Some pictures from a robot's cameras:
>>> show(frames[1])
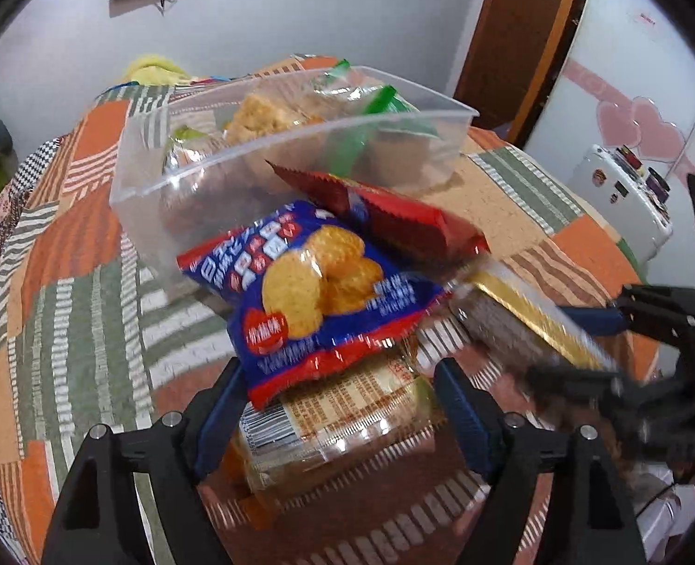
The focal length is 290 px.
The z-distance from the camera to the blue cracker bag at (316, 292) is 93mm.
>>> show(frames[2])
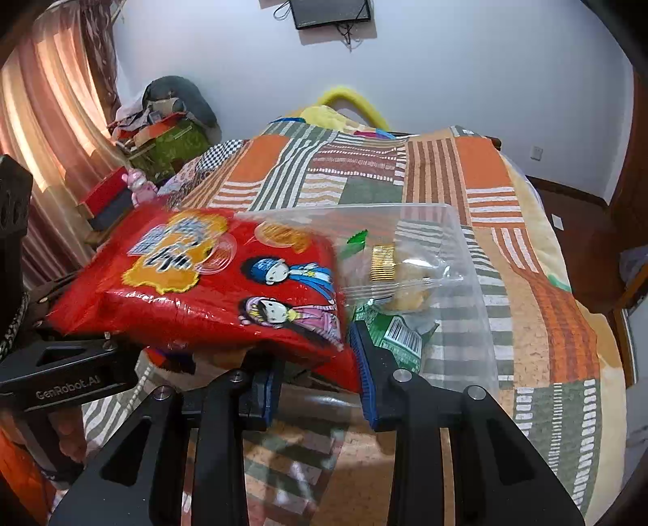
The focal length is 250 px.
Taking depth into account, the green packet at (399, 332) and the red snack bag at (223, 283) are 90mm apart.
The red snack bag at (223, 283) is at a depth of 95mm.
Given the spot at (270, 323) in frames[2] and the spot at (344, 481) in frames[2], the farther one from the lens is the spot at (344, 481) in frames[2].
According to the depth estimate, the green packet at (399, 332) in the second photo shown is 123mm from the camera.
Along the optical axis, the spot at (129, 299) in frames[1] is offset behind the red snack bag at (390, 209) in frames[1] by 54mm.
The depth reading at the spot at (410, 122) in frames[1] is 160mm.
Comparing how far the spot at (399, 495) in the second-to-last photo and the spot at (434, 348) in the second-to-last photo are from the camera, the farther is the spot at (434, 348) in the second-to-last photo.
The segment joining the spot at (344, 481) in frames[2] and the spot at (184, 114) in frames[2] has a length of 1849mm.
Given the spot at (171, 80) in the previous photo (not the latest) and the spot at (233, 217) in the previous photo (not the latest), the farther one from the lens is the spot at (171, 80) in the previous photo (not the latest).
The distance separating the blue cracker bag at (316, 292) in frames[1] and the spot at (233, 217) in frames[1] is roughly 79mm.
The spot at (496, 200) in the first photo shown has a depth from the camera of 234mm.
